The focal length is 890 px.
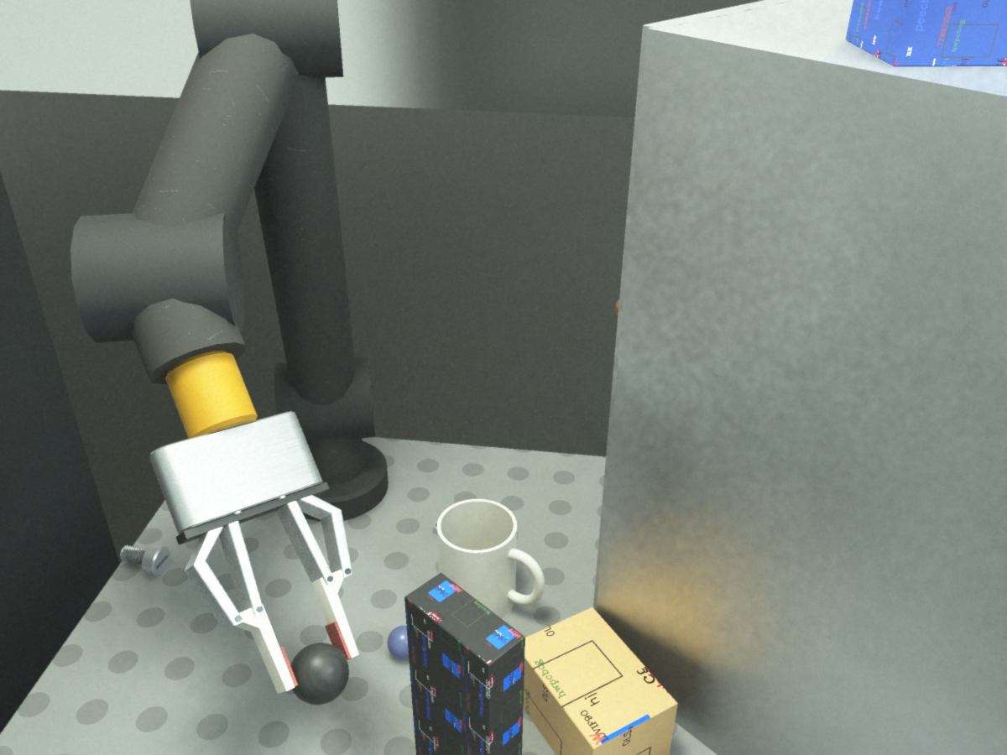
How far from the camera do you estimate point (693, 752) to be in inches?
29.21

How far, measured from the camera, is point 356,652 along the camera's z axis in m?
0.61

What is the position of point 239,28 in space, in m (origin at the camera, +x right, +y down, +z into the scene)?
(-0.181, -0.240, 0.610)

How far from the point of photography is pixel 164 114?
5002 millimetres

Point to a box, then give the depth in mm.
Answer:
(594, 692), 711 mm

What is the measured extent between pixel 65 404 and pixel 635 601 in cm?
81.1

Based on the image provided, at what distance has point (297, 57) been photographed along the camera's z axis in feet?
2.08

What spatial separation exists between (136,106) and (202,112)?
511.5 centimetres

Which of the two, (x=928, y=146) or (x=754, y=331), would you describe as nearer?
(x=928, y=146)

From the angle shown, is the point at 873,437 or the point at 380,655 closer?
the point at 873,437

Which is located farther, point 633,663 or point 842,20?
point 633,663

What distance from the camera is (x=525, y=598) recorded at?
2.777ft

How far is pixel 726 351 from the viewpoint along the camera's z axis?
0.58 meters

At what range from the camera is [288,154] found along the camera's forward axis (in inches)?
27.50

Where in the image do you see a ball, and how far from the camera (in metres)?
(399, 643), 0.805 metres

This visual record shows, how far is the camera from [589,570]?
0.92m

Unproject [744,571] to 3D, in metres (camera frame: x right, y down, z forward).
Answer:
(0.173, 0.139, 0.638)

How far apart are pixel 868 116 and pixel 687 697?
1.621 feet

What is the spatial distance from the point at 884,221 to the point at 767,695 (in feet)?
1.25
